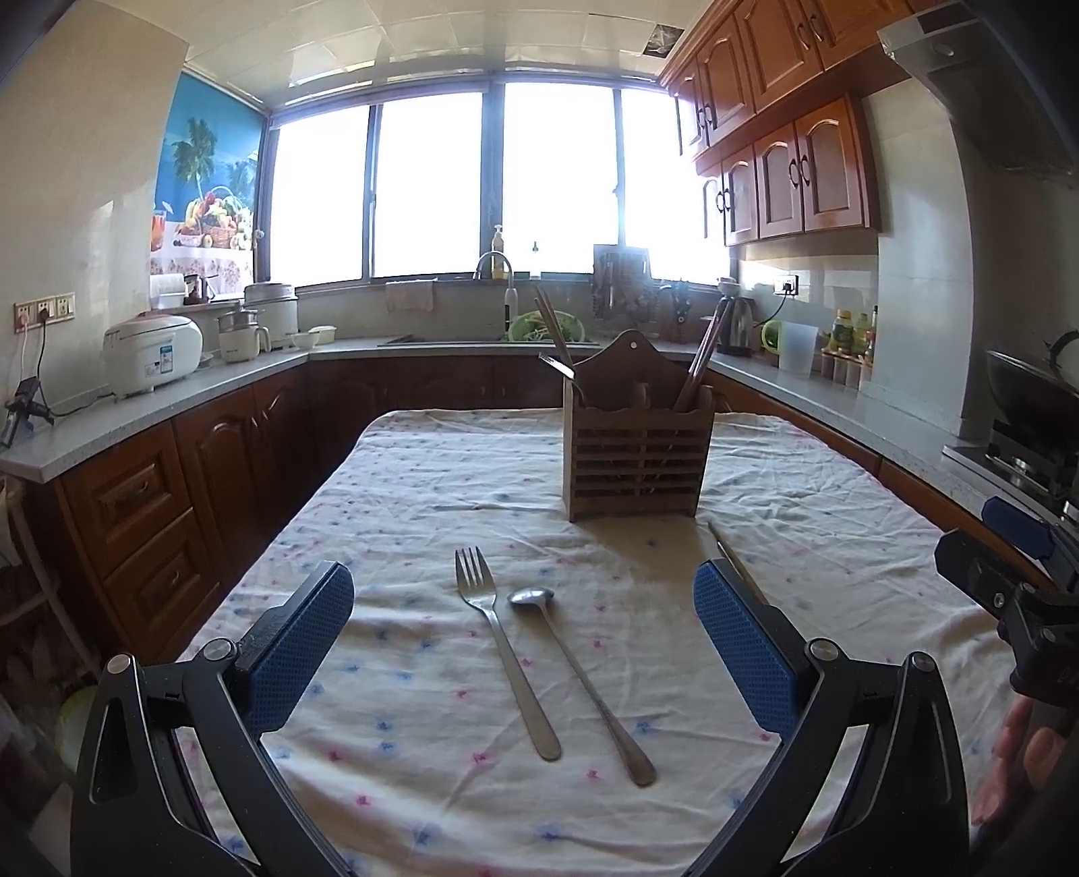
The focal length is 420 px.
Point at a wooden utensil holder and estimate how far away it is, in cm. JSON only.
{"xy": [638, 446], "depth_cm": 39.0}
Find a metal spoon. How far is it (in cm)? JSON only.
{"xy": [580, 681], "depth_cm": 22.3}
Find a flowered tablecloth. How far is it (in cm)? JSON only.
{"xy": [419, 511], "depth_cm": 42.3}
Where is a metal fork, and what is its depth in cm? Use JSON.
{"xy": [502, 648], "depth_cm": 24.8}
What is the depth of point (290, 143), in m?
1.699
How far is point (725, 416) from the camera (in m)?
0.710
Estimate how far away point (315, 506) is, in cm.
42.1
